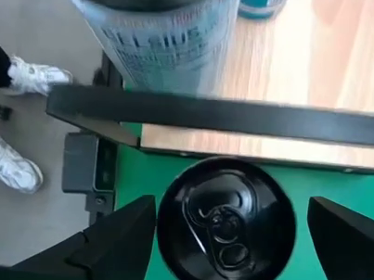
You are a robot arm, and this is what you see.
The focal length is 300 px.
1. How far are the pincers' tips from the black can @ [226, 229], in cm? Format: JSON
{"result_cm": 0.9}
